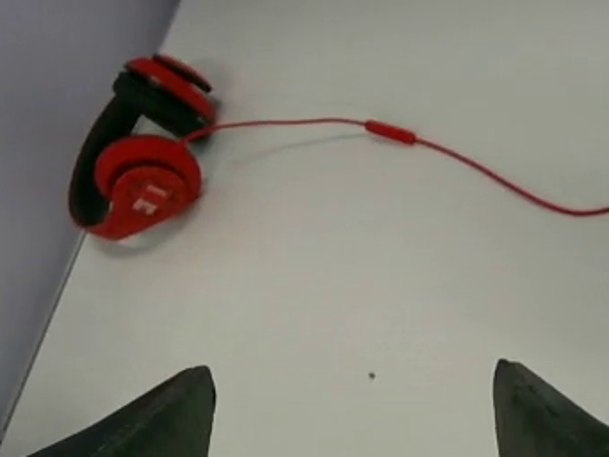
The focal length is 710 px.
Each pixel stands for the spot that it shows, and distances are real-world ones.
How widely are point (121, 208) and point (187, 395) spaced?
501 mm

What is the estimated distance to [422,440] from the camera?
15.79 inches

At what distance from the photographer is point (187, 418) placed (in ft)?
0.424

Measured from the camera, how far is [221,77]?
0.690 meters

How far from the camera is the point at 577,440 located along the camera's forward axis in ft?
0.305

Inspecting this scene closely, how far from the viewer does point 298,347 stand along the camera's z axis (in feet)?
1.621

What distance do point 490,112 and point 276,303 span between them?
20.4cm

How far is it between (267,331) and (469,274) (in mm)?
165

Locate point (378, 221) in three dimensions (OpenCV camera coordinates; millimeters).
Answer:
(52, -4, 490)

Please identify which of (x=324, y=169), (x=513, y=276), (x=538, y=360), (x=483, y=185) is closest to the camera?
(x=538, y=360)

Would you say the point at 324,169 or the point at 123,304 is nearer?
the point at 324,169

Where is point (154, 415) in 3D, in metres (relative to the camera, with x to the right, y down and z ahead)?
(-0.024, 0.030, 0.113)

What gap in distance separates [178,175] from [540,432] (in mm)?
525

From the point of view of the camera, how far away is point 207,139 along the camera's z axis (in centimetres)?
66.6

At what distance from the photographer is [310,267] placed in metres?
0.516

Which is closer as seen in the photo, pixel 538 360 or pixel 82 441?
pixel 82 441

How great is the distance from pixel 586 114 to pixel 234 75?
0.359 m

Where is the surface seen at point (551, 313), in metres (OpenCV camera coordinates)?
(0.138, 0.048, 0.379)

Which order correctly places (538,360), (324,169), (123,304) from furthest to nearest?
(123,304), (324,169), (538,360)

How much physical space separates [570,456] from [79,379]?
62.4 cm

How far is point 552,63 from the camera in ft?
1.462

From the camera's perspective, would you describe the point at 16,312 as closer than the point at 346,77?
No

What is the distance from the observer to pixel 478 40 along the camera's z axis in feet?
1.627
